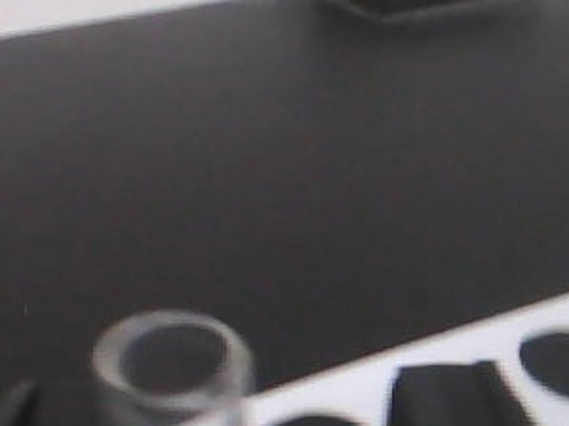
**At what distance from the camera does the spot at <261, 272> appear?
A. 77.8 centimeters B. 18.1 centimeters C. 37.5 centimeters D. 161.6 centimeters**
C. 37.5 centimeters

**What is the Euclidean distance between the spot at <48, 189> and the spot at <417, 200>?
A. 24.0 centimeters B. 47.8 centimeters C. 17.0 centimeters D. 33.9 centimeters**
C. 17.0 centimeters

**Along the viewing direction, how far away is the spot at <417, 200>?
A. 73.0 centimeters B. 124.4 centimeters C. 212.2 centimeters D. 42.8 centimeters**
D. 42.8 centimeters

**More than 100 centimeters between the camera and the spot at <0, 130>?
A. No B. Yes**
A. No

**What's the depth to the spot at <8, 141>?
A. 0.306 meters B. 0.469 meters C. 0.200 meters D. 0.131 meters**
B. 0.469 meters

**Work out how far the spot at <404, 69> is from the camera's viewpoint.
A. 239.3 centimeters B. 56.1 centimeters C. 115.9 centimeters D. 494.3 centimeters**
B. 56.1 centimeters

